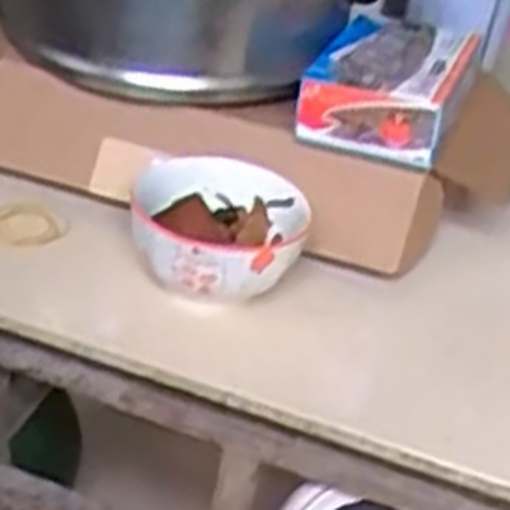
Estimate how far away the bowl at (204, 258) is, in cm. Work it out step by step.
Edges: (131, 228), (310, 228)
Real span: about 13.3 cm
Span in pixels = 310 - 131 = 179 px
Focal length: about 1120 px
Depth = focal length * real span / span in pixels = 1120 * 13.3 / 179 = 83.2 cm
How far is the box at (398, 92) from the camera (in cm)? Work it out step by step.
Edges: (306, 69), (458, 104)
Real span: about 12.9 cm
Span in pixels = sqrt((458 - 306)^2 + (104 - 69)^2) = 156 px
Depth = focal length * real span / span in pixels = 1120 * 12.9 / 156 = 92.6 cm
